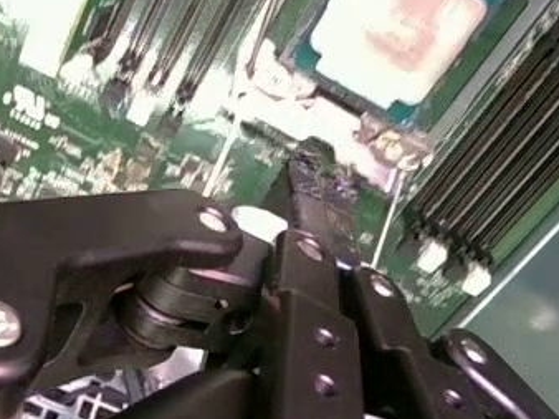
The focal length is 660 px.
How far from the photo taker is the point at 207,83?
0.734 feet

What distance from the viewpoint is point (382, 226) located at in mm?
251

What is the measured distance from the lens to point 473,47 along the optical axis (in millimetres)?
218

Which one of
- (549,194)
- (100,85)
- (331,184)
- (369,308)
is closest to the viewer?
(369,308)

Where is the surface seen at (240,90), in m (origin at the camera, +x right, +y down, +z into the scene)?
(-0.013, -0.040, 0.224)

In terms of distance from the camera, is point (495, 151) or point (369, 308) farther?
point (495, 151)

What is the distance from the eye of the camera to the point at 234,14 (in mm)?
211

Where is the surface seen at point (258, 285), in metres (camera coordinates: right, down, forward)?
(-0.004, 0.013, 0.115)

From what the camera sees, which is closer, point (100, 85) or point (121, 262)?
point (121, 262)

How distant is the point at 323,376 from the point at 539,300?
171 millimetres

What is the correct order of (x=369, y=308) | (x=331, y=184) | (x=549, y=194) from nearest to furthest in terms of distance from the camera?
(x=369, y=308), (x=331, y=184), (x=549, y=194)

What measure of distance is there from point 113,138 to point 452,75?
119 mm

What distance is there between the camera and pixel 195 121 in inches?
9.13

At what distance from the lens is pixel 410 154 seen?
9.12 inches

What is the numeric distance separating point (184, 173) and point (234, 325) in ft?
0.443

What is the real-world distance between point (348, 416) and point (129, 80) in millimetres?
161

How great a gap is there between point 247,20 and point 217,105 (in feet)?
0.101

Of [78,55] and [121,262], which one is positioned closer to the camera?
[121,262]

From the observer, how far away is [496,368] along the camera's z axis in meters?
0.119

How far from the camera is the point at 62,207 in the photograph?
9.5cm

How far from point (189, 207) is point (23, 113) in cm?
14.4

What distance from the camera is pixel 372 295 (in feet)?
0.401

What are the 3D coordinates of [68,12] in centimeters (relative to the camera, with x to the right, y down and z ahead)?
(-6.9, -6.4, 21.5)
